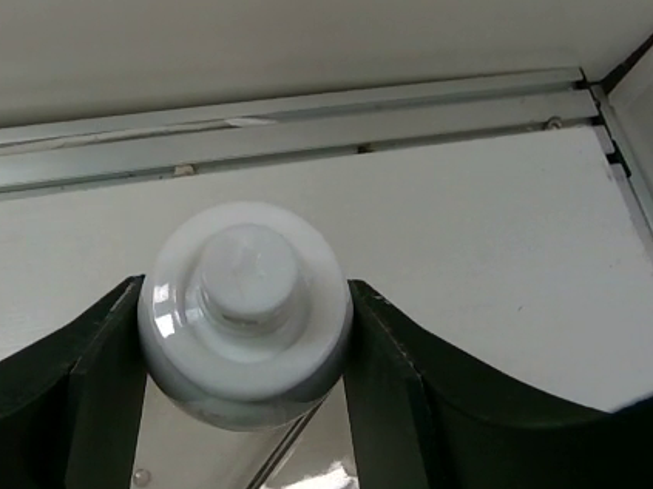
the white bottle camera distance: 0.102 m
gripper opening for the white bottle: 0.041 m
